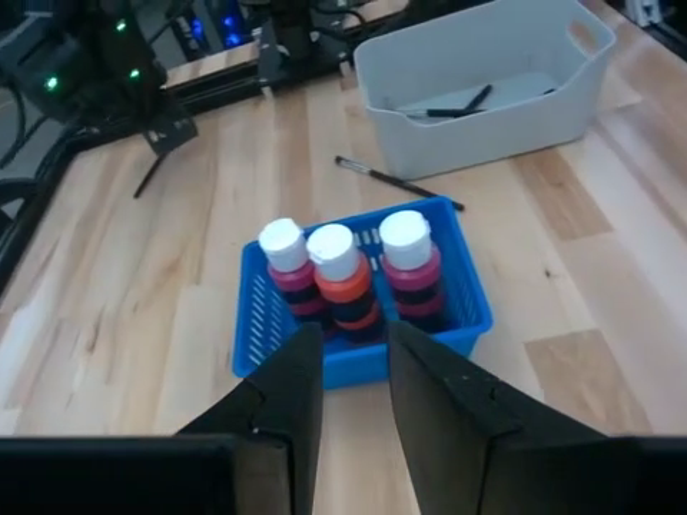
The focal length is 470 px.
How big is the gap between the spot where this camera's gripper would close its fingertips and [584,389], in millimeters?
223

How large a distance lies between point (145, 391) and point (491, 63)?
17.73 inches

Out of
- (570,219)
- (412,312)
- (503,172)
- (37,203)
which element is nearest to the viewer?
(412,312)

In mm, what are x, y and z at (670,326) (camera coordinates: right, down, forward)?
(197, 42, 289)

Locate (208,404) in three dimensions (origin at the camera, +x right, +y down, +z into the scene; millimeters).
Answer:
(-99, 107, 331)

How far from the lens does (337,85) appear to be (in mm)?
589

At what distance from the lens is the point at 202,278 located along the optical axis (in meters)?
0.420

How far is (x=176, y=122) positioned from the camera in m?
0.504

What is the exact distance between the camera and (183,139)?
0.509 meters

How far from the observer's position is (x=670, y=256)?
320 mm

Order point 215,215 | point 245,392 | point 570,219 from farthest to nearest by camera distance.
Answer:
point 215,215 → point 570,219 → point 245,392

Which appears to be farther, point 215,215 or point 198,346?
point 215,215

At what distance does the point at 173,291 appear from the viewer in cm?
41.8

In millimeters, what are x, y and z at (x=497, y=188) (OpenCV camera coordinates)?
(130, -59, 402)

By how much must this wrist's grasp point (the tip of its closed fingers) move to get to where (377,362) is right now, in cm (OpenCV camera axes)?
(1.6, 4.2, 16.5)

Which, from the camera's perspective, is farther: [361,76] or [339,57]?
[339,57]

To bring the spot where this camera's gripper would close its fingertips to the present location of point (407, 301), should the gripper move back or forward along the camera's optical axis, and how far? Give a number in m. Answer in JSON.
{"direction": "forward", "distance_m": 0.171}

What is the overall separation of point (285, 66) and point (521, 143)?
1.105 feet

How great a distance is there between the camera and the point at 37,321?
1.439 ft

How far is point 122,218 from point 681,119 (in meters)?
0.553

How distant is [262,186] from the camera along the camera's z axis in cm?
48.9

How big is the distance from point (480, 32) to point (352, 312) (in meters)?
0.332

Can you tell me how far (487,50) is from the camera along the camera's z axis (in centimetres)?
47.5

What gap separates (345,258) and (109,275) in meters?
0.308

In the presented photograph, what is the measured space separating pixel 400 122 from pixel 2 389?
1.363 feet

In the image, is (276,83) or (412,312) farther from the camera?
(276,83)

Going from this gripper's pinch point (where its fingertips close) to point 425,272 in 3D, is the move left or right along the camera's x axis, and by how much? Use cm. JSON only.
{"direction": "right", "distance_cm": 4.2}
